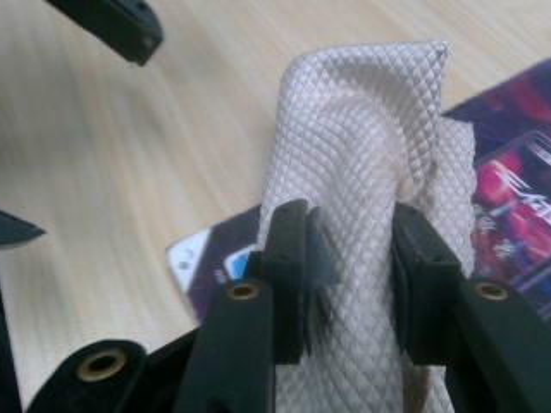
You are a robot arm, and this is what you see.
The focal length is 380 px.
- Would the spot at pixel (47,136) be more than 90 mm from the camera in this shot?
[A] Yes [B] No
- A
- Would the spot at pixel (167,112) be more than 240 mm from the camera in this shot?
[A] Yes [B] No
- B
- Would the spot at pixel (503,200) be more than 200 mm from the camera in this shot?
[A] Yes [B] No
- B
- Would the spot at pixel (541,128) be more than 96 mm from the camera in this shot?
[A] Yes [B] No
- A
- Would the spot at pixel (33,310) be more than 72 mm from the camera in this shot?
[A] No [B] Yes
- B
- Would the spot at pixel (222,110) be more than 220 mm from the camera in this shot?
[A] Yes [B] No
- B
